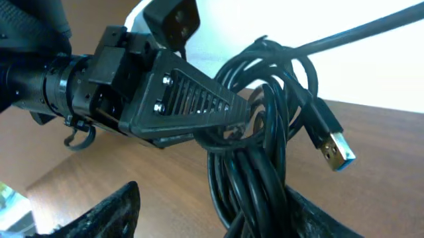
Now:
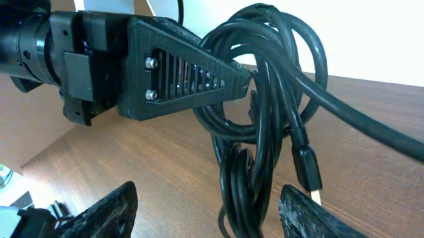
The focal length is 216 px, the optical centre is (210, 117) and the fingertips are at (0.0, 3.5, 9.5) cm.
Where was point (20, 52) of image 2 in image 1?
[43, 90]
